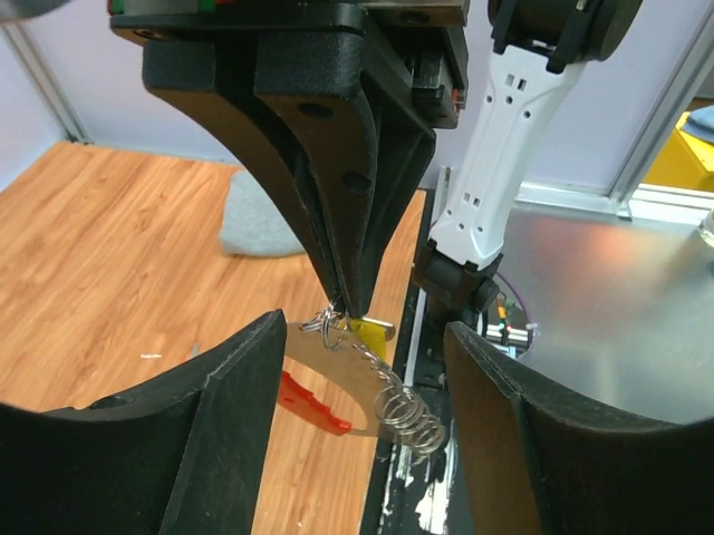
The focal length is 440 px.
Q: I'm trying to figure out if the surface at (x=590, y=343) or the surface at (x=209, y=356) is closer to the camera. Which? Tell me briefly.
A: The closer one is the surface at (x=209, y=356).
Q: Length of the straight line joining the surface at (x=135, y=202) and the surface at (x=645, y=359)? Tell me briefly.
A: Somewhere around 78.3cm.
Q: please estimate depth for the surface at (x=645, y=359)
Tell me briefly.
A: It's about 53.6cm away.
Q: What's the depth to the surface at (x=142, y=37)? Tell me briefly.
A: Somewhere near 9.5cm.
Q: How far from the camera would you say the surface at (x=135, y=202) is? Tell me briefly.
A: 71.6cm or so.
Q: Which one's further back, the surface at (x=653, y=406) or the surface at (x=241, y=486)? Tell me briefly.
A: My answer is the surface at (x=653, y=406).
